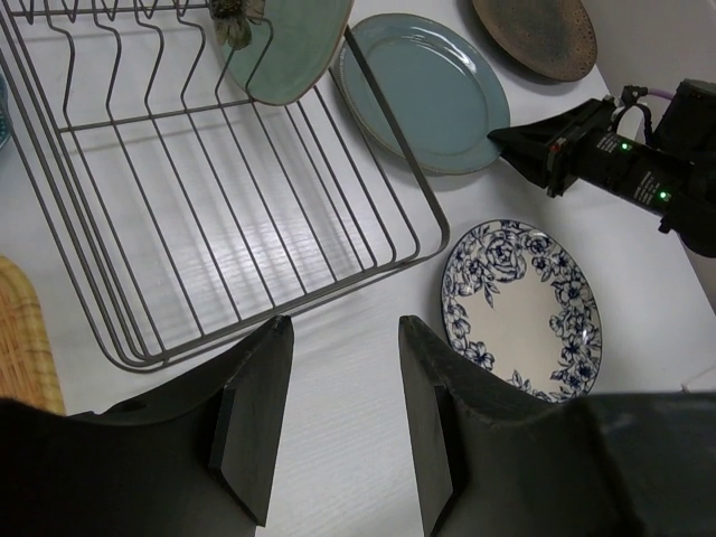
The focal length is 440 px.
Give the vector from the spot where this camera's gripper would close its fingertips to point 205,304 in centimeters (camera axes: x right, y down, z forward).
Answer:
(-12.2, 0.8, 21.0)

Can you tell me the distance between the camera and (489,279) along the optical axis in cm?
47.3

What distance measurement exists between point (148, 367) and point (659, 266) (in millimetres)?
654

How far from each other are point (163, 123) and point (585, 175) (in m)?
0.430

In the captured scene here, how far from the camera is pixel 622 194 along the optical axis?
17.69 inches

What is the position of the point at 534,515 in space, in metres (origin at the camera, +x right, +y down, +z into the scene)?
(0.018, 0.024, 0.044)

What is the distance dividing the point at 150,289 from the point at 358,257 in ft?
0.605

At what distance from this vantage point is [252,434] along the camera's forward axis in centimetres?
9.6

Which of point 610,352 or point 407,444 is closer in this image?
point 407,444

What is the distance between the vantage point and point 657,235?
632 millimetres

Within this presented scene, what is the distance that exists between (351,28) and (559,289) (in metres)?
0.392

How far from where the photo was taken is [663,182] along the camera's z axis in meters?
0.416

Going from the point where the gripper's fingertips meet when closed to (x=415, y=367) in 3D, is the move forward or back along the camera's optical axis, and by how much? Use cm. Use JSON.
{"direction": "back", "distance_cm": 4.2}

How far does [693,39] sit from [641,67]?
7.1 cm

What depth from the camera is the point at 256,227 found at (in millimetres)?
395

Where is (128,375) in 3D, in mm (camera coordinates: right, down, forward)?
(-173, 75, 323)

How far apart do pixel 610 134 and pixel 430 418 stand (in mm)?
480

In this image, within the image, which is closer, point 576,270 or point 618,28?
point 576,270

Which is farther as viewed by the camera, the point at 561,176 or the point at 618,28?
the point at 618,28

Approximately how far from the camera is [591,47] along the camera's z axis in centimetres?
67.3

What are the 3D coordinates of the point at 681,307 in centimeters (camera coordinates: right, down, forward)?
(45.0, 4.5, 60.7)

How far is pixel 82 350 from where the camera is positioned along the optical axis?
12.42 inches

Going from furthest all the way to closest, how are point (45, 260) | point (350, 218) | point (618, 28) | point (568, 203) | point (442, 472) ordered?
point (618, 28) > point (568, 203) > point (350, 218) > point (45, 260) > point (442, 472)

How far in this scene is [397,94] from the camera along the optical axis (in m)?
0.504

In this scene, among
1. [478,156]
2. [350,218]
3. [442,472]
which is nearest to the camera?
[442,472]

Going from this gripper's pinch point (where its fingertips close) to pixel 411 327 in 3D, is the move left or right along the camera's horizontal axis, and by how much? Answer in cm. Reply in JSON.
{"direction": "right", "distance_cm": 2.0}

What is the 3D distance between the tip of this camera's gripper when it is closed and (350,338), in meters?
0.254
